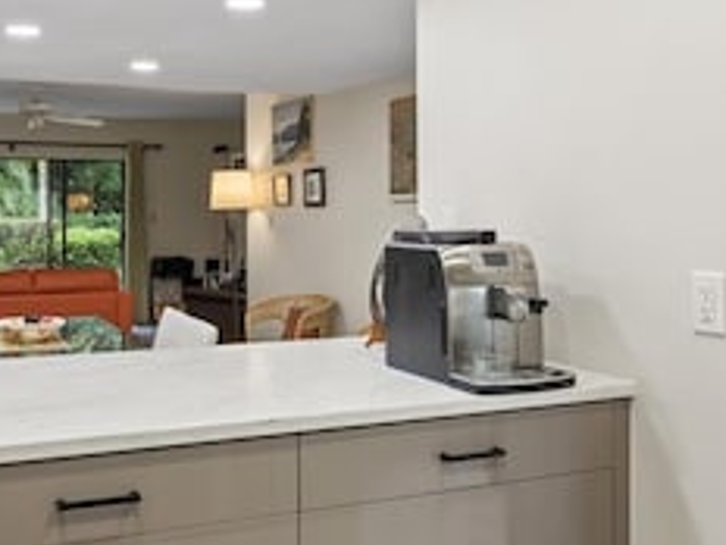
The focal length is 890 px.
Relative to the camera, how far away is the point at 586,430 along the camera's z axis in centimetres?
211

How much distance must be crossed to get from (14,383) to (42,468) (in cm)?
54

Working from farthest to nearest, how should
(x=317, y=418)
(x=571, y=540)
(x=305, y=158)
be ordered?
(x=305, y=158) → (x=571, y=540) → (x=317, y=418)

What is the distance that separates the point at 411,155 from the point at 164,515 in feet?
13.6

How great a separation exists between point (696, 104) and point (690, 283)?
38 cm

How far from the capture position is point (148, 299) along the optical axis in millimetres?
10259

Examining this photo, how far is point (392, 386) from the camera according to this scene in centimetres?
206

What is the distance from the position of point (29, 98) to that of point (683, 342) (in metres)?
7.12

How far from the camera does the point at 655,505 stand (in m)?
2.12

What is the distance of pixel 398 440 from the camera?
6.14ft

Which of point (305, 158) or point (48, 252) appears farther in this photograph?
point (48, 252)

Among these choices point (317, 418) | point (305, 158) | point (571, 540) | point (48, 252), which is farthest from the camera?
point (48, 252)

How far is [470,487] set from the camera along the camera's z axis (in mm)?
1962

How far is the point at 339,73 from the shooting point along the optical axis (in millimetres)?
5373

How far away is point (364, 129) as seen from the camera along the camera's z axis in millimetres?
6077

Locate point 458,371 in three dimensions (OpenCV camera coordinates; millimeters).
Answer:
(207, 220, 2094)

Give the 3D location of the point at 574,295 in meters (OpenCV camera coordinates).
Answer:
(0.52, 0.05, 2.31)

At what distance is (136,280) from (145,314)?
0.50 meters

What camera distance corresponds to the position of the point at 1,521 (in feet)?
4.92

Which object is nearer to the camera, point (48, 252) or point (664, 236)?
point (664, 236)

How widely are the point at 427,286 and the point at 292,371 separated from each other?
41 cm

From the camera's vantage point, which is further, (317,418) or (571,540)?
(571,540)

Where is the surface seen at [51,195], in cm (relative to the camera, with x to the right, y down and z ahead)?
(-373, -92, 1016)
